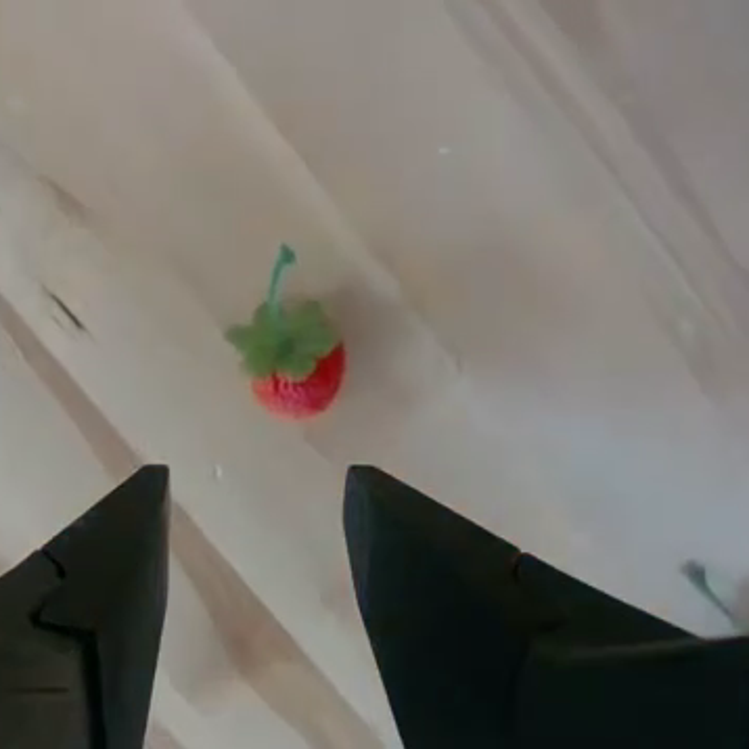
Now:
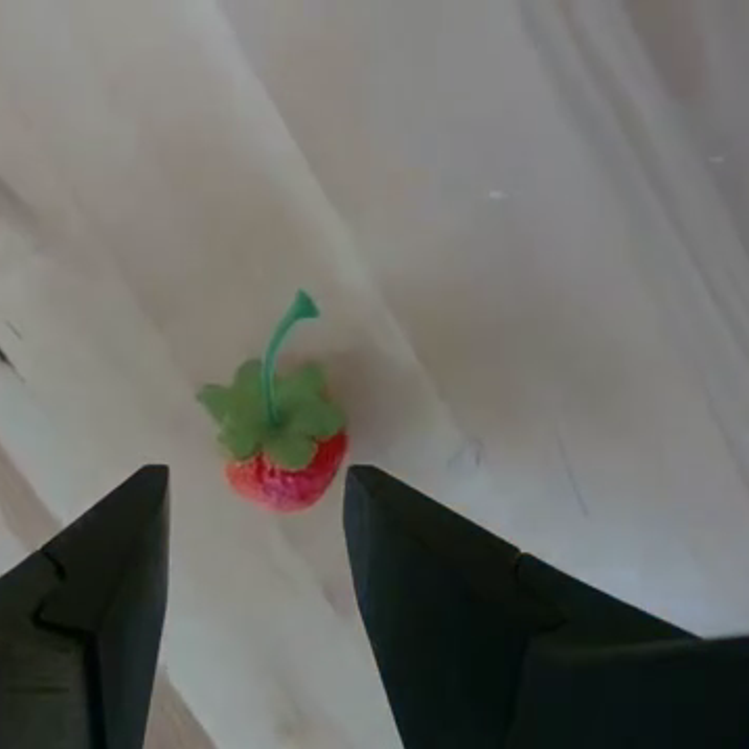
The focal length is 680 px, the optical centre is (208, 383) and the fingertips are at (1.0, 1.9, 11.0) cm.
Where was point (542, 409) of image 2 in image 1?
[507, 321]
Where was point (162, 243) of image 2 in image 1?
[184, 223]
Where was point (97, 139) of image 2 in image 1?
[127, 150]
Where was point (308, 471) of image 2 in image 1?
[313, 381]
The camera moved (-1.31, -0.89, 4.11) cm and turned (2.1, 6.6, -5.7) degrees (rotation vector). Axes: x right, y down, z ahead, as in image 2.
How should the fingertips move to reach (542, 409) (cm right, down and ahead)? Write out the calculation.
Same point in image 1: (507, 321)
Lens distortion: small
Without the rotation = (507, 321) rotated by (-2.1, -6.6, 5.7) degrees = (420, 373)
Shift in x = 420 − 542 = -122 px
Pixels from centre = 420 − 208 = 212 px
Depth = (focal length × move right − pixels from centre × move ahead) / shift = (680 × (-1.31) − 212 × 4.11) / (-122) = (-890.8 − 871.32) / (-122) = -1762.12 / (-122) = 14.4 cm
Right of the camera = (x − centre x) × depth / focal length = (542 − 208) × 14.4 / 680 = 7.1 cm
Down from the camera = (y − centre y) × depth / focal length = (409 − 383) × 14.4 / 680 = 0.6 cm
Offset = (right, down, depth) − fingertips = (7.1, 0.6, 14.4) − (1.0, 1.9, 11.0) = (6.1, -1.3, 3.4) cm
Is that point where the fingertips would close? no
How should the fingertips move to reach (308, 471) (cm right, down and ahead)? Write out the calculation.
Same point in image 1: (313, 381)
Lens distortion: small
Without the rotation = (313, 381) rotated by (-2.1, -6.6, 5.7) degrees = (232, 412)
Shift in x = 232 − 308 = -76 px
Pixels from centre = 232 − 208 = 24 px
Depth = (focal length × move right − pixels from centre × move ahead) / shift = (680 × (-1.31) − 24 × 4.11) / (-76) = (-890.8 − 98.64) / (-76) = -989.44 / (-76) = 13.0 cm
Right of the camera = (x − centre x) × depth / focal length = (308 − 208) × 13.0 / 680 = 1.9 cm
Down from the camera = (y − centre y) × depth / focal length = (471 − 383) × 13.0 / 680 = 1.7 cm
Offset = (right, down, depth) − fingertips = (1.9, 1.7, 13.0) − (1.0, 1.9, 11.0) = (0.9, -0.2, 2.0) cm
Is that point where the fingertips would close? no
